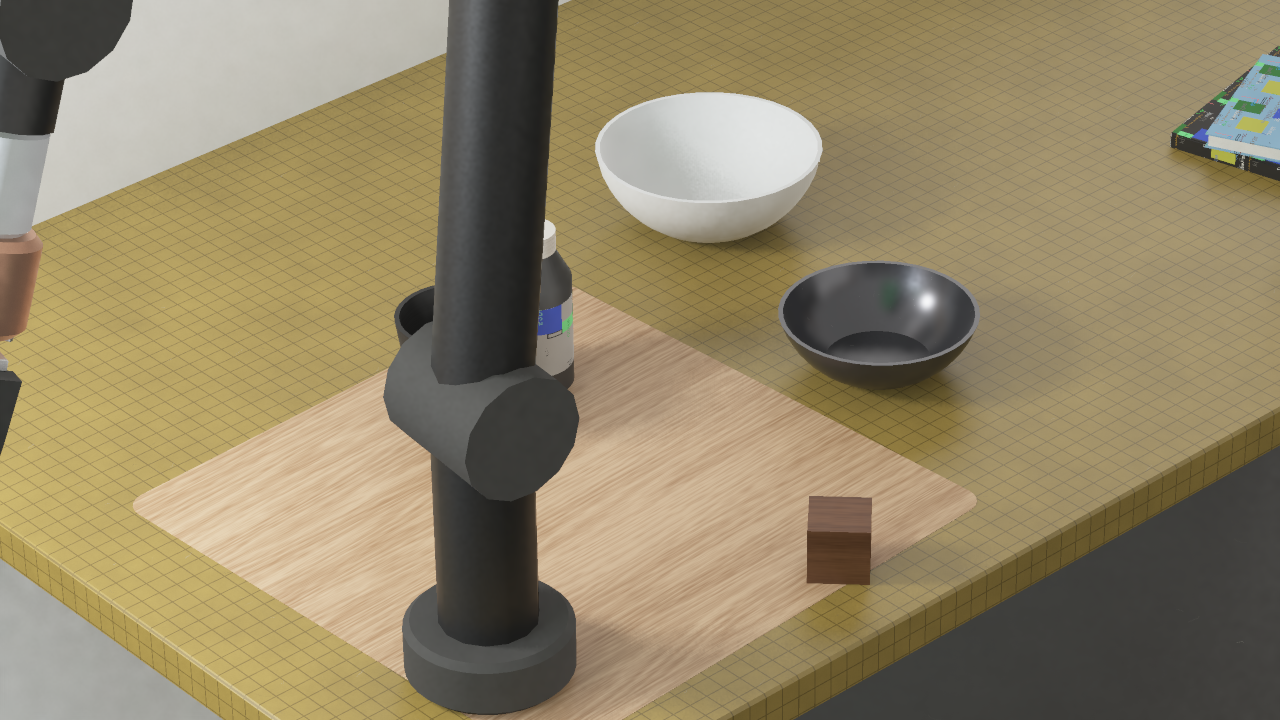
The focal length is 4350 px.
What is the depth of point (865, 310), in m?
2.736
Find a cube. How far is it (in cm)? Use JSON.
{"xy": [839, 540], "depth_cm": 248.8}
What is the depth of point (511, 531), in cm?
236.2
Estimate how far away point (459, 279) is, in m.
2.283
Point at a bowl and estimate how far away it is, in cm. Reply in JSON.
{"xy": [878, 322], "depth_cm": 273.4}
